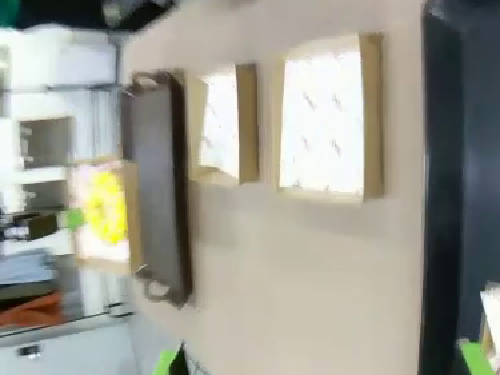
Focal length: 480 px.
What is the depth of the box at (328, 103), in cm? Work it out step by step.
Physical size ≈ 15.0 cm
Edge pixels: (328, 39), (328, 200)
Size in the image = 200 - 39 = 161 px
Distance from the camera = focal length · physical size / size in the image = 480 · 15.0 / 161 = 44.7 cm
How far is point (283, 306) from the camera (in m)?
0.56
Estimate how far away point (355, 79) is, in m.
0.40
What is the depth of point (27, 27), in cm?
214.8
